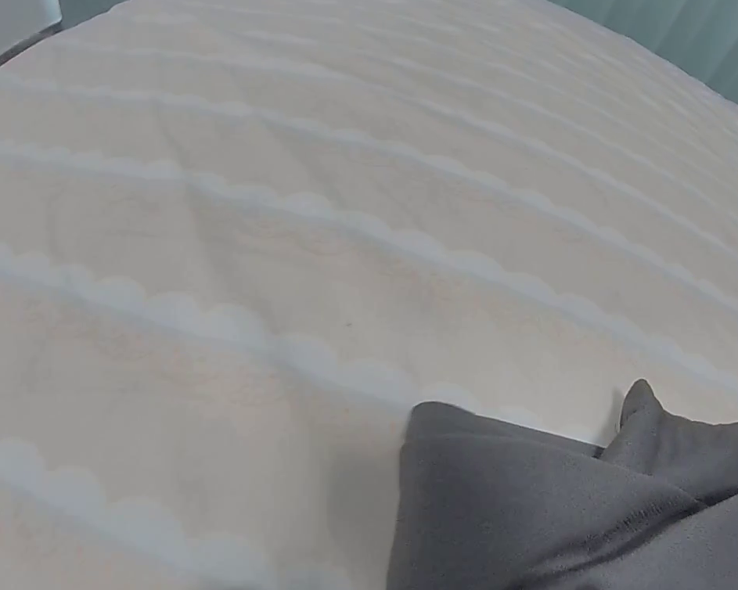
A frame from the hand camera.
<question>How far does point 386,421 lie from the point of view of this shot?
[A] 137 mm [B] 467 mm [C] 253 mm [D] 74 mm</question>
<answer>A</answer>
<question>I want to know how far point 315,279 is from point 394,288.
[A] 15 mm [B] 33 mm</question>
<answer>B</answer>
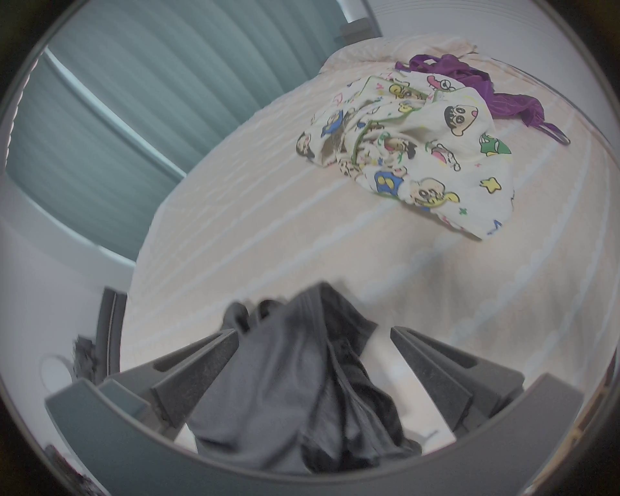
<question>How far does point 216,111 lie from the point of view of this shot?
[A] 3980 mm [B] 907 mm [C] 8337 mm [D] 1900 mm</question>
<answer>B</answer>
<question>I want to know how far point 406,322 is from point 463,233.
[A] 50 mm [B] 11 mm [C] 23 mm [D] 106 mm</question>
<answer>D</answer>
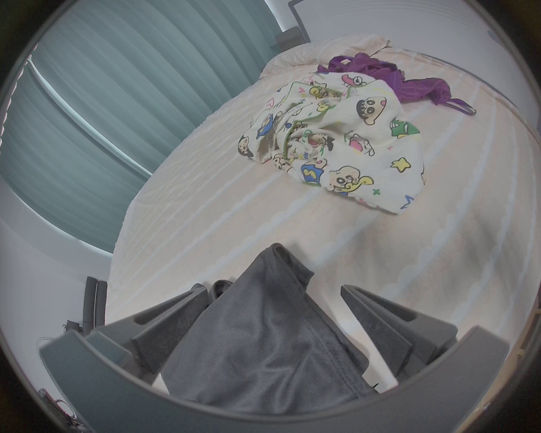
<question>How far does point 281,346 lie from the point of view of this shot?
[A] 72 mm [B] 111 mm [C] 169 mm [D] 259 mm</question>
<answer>B</answer>
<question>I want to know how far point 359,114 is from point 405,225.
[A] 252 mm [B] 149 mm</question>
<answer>B</answer>
